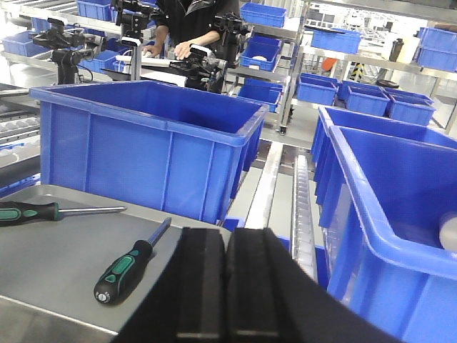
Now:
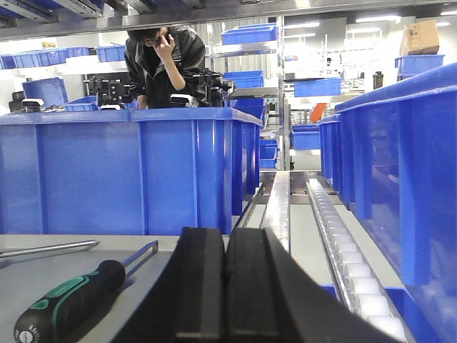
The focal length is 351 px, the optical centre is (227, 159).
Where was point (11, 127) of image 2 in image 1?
[71, 108]
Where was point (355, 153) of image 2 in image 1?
[331, 180]
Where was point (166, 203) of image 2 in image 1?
[181, 191]
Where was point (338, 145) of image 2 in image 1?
[325, 152]
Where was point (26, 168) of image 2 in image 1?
[78, 139]
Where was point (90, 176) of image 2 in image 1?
[127, 158]
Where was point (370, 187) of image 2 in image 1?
[333, 211]
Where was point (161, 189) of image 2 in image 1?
[180, 181]
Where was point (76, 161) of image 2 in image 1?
[118, 145]
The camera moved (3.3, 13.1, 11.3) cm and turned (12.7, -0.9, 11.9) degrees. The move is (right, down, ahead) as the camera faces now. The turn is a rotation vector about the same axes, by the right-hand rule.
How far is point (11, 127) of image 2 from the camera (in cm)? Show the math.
In image 1: (71, 108)
Lens distortion: small
Corrected for the turn = (71, 108) rotated by (-12.7, 0.9, -11.9) degrees = (78, 218)
Shift in y = 218 - 127 = 91 px
Pixels from centre = 218 - 159 = 59 px
Depth = (focal length * move down - pixels from centre * move ahead) / shift = (351 * 13.1 - 59 * 11.3) / 91 = (4598.1 - 666.7) / 91 = 3931.4 / 91 = 43.2 cm
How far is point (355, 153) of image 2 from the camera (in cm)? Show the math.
In image 1: (331, 180)
Lens distortion: small
Corrected for the turn = (331, 180) rotated by (-12.7, 0.9, -11.9) degrees = (351, 236)
Shift in y = 236 - 153 = 83 px
Pixels from centre = 236 - 159 = 77 px
Depth = (focal length * move down - pixels from centre * move ahead) / shift = (351 * 13.1 - 77 * 11.3) / 83 = (4598.1 - 870.1) / 83 = 3728 / 83 = 44.9 cm
